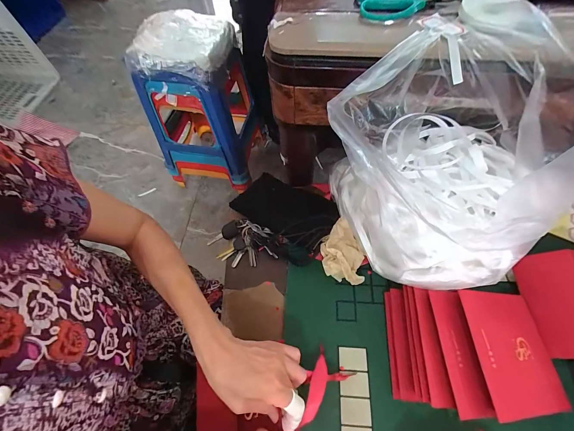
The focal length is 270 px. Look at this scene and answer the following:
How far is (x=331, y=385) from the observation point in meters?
0.372

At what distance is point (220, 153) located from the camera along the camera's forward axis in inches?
38.02

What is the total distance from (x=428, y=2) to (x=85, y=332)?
55.0cm

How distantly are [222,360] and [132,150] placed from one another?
1326 millimetres

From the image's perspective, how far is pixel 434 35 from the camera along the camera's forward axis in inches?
12.26

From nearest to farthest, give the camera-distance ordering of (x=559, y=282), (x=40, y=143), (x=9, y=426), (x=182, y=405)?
(x=9, y=426), (x=40, y=143), (x=559, y=282), (x=182, y=405)

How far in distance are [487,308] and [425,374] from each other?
12.0 centimetres

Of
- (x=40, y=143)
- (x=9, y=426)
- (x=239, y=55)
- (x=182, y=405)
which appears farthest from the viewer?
(x=239, y=55)

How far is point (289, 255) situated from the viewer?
45.9 cm

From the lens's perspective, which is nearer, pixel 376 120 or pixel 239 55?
pixel 376 120

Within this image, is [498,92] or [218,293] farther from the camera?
[218,293]

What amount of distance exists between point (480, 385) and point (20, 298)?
0.470 metres

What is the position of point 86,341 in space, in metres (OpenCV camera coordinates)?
(-0.193, 0.121, 0.258)

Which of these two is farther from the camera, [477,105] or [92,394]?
[477,105]

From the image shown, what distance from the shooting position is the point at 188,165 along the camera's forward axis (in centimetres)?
105.9

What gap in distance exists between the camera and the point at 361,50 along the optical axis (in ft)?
1.081

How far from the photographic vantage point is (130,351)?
0.320m

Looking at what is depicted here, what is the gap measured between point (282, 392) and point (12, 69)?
242.4 centimetres

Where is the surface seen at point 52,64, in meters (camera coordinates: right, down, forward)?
(-1.480, -0.950, 1.683)

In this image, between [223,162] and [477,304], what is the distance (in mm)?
869

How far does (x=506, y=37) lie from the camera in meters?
0.300

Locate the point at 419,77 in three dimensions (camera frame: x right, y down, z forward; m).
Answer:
(0.160, -0.166, 0.321)

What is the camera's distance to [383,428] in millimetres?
345
